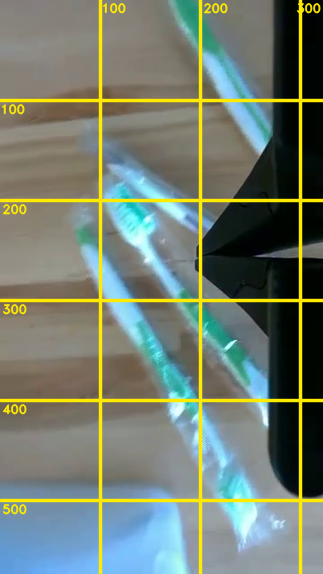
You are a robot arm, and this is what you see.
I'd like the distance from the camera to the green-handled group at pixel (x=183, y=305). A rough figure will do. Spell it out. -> Fifteen centimetres.
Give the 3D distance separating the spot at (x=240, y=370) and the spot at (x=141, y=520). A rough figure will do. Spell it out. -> Nine centimetres.
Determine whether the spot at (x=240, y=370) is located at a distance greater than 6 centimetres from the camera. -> Yes.
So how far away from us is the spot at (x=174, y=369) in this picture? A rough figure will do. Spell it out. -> Sixteen centimetres.
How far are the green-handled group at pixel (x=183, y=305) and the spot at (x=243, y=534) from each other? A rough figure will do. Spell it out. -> Thirteen centimetres.
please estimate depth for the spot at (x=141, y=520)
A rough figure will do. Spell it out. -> Fifteen centimetres.
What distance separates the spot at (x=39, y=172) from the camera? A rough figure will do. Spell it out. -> Sixteen centimetres.
